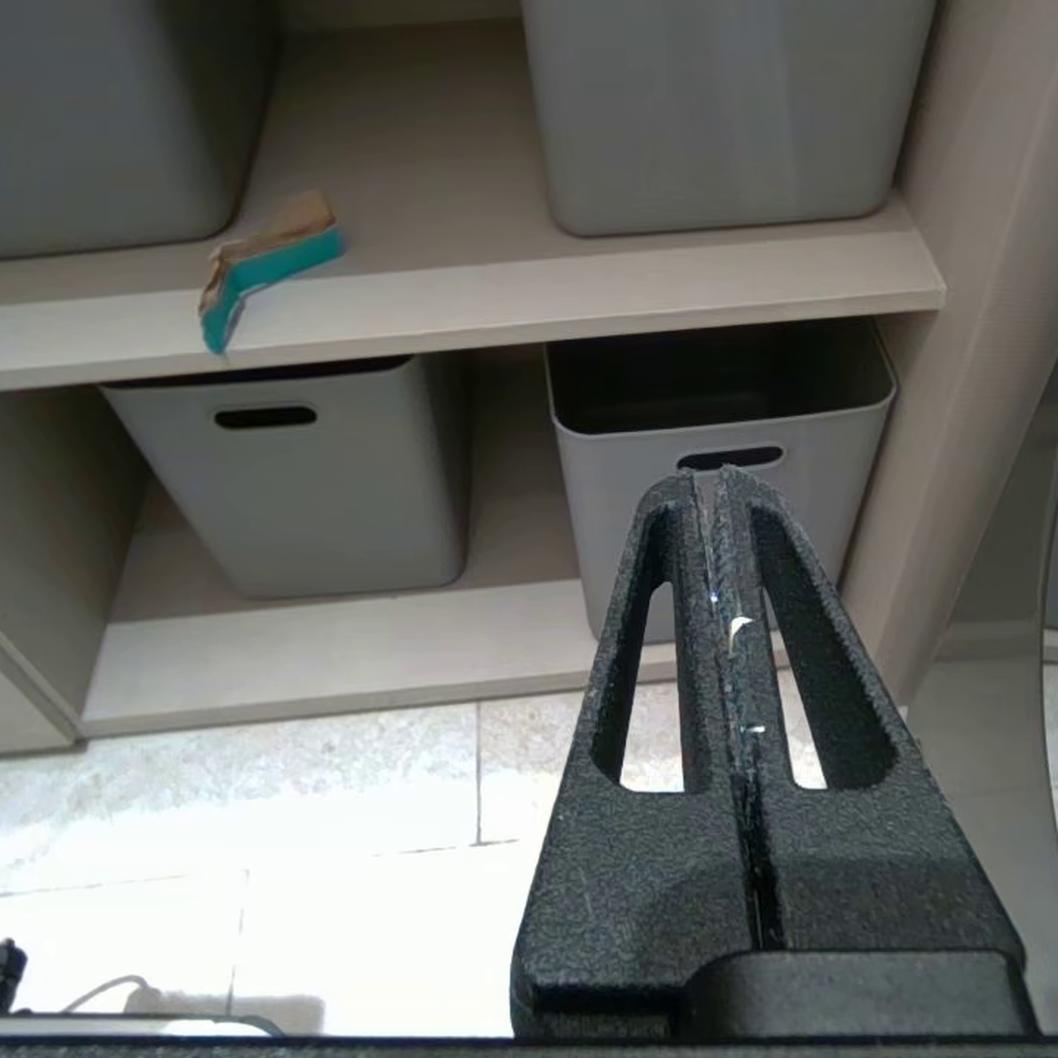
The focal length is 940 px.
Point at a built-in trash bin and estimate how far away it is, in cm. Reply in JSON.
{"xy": [798, 379], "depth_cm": 91.1}
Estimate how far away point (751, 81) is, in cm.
54.5
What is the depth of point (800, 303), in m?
0.59
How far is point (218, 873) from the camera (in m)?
0.81
